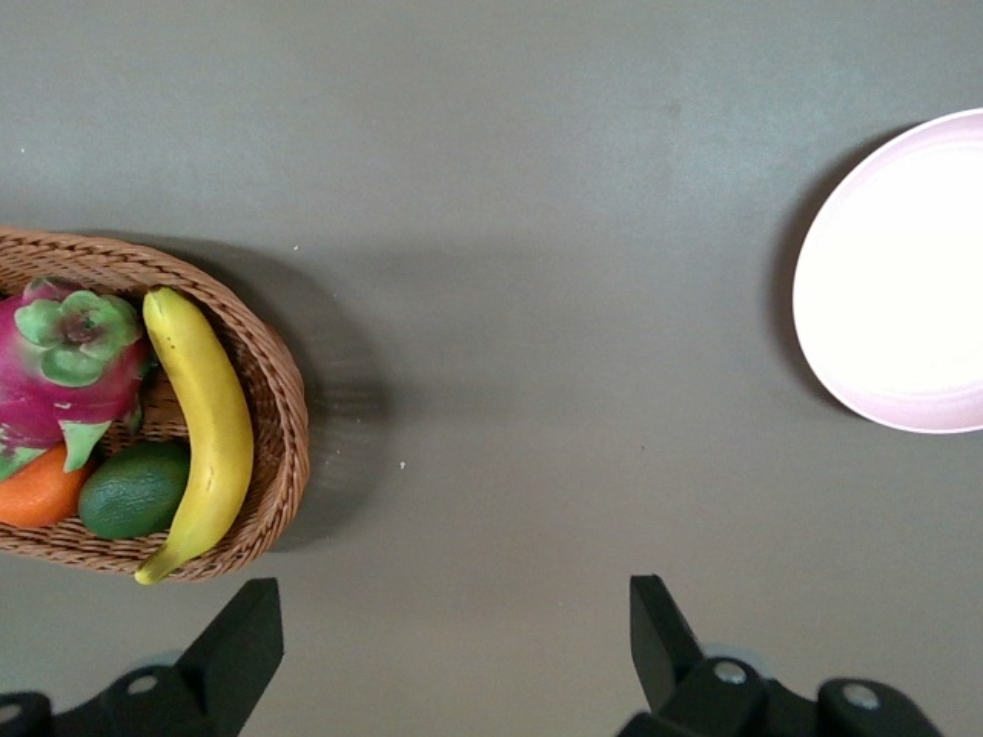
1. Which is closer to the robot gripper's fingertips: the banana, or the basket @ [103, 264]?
The banana.
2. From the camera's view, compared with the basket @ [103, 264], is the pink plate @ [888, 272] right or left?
Right.
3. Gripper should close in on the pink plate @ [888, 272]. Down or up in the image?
Up.
